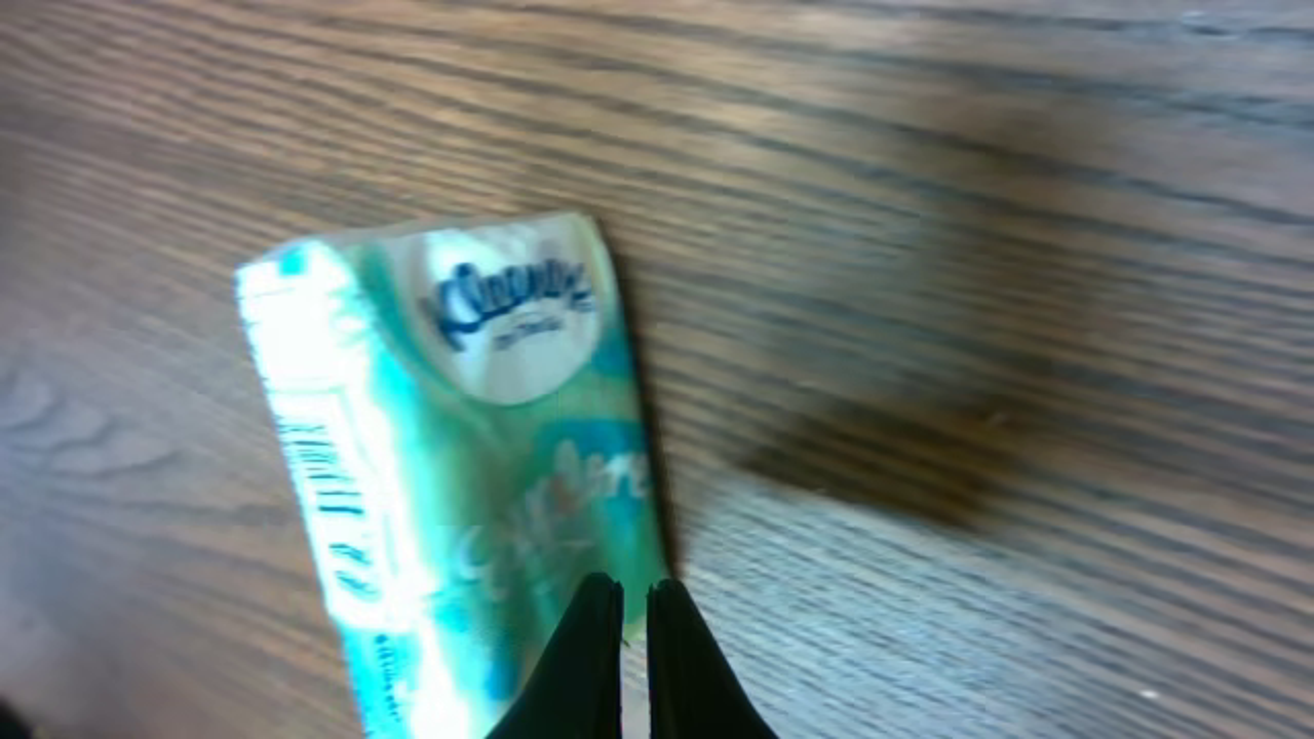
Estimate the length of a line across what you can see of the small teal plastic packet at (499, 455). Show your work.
True size ≈ 5.2 cm
Endpoints: (302, 512), (640, 416)
Size in the image = √((640 - 302)² + (512 - 416)²) = 351 px
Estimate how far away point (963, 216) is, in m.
0.091
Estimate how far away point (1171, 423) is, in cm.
8.6
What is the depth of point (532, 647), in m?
0.092
